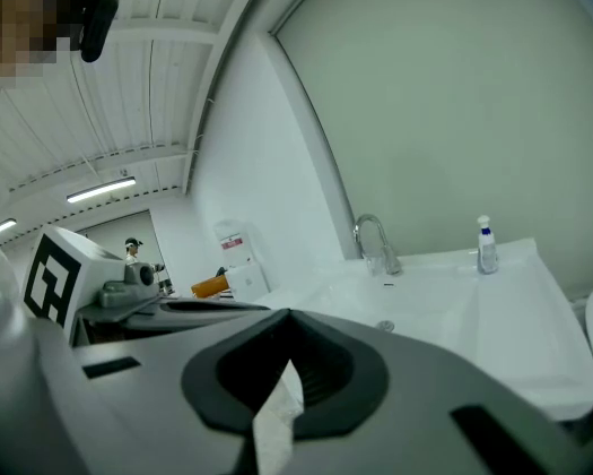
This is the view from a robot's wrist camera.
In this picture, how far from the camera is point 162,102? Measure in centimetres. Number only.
130.4
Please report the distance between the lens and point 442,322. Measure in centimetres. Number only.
39.9
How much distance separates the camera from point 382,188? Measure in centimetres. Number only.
75.8
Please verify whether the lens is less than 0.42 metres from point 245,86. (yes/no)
No
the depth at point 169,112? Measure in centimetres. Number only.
151.2
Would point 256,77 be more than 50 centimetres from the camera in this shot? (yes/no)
Yes
